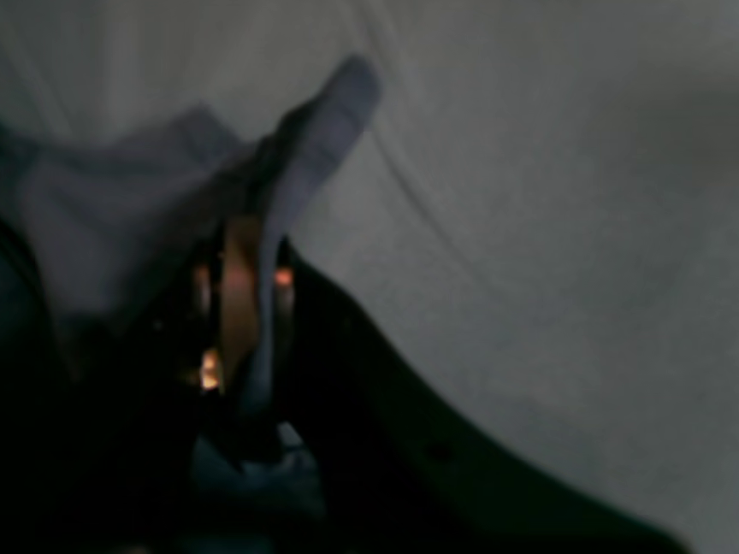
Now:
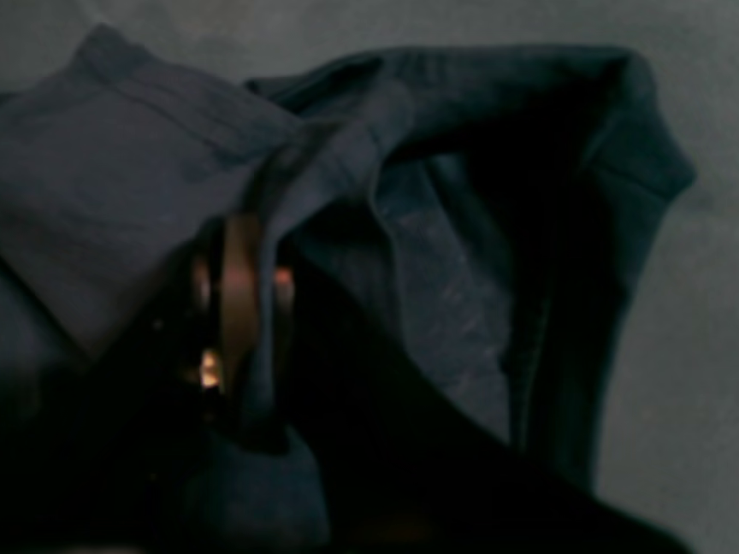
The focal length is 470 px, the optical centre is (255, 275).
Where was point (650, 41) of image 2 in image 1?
[622, 470]
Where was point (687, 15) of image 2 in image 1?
[655, 456]
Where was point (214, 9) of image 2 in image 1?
hidden
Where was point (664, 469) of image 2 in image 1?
out of view
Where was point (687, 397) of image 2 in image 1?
out of view
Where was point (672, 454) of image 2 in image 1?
out of view
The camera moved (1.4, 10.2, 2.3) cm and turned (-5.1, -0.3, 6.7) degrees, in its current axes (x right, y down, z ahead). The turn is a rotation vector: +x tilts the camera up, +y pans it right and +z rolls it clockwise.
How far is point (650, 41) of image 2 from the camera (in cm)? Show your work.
In image 1: (622, 470)
Lens distortion: small
Corrected for the turn = (622, 470) rotated by (5.1, 0.3, -6.7) degrees = (633, 381)
Disparity in y = 381 - 41 = 340 px
Pixels from centre = 381 - 275 = 106 px
Depth = (focal length · move down - pixels from centre · move ahead) / disparity = (470 · 10.2 - 106 · 2.3) / 340 = (4794 - 243.8) / 340 = 4550.2 / 340 = 13.4 cm
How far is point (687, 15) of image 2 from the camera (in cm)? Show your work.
In image 1: (655, 456)
Lens distortion: too large to triangulate
Estimated depth ≈ 12.9 cm
